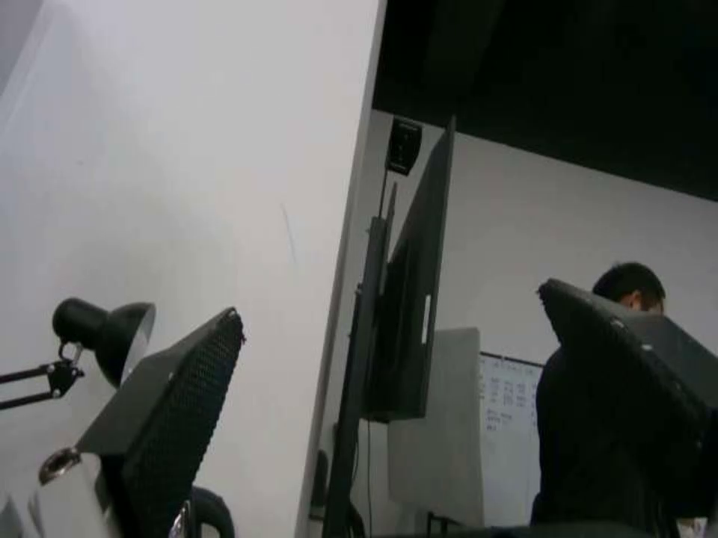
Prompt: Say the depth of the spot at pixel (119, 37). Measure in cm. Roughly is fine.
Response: Approximately 87 cm.

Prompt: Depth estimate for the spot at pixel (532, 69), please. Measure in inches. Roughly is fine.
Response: Approximately 111 in.

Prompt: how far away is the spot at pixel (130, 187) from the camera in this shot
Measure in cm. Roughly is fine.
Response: Approximately 81 cm.

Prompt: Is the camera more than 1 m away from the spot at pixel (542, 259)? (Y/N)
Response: Y.

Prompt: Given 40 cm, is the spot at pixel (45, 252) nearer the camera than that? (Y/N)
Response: N.

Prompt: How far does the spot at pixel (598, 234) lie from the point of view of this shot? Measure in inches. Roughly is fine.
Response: Approximately 116 in.

